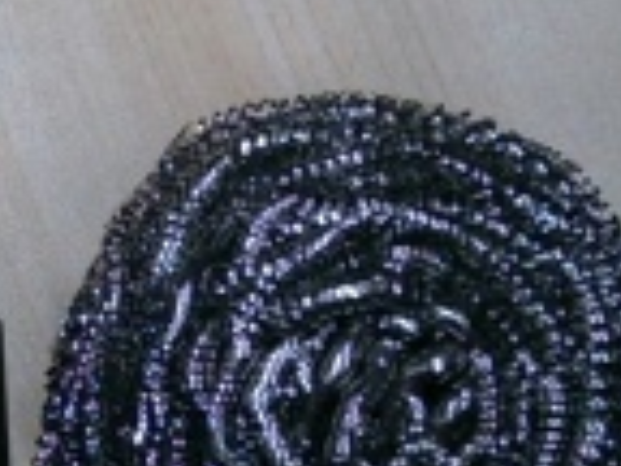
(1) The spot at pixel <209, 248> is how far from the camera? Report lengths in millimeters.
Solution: 82 mm.
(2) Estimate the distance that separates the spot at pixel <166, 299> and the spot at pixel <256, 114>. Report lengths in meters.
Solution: 0.020 m.
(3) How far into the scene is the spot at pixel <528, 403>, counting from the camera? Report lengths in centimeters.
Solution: 8.1 cm.
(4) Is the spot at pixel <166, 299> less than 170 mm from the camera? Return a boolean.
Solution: True
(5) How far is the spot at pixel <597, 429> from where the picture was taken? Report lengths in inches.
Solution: 3.2 in.
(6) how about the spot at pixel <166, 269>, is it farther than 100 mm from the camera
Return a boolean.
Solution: False
